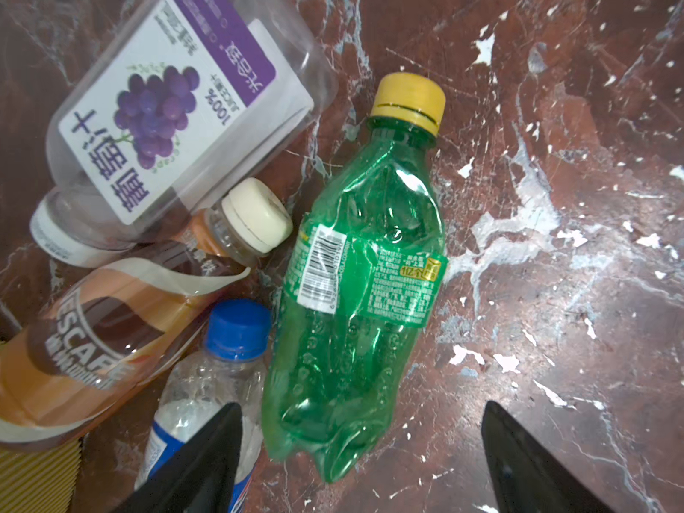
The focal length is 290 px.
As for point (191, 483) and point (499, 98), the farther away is point (499, 98).
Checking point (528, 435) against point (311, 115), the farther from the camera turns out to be point (311, 115).
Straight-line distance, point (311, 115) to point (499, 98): 8.9 centimetres.
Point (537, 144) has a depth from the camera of 12.7 centimetres.
